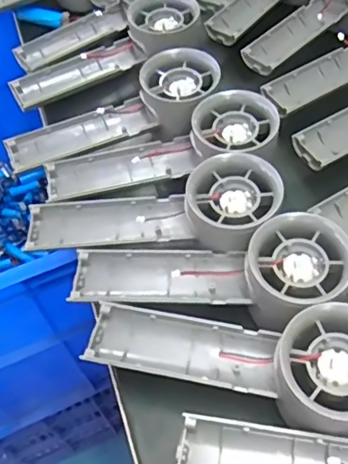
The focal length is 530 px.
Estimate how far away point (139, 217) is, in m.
0.31
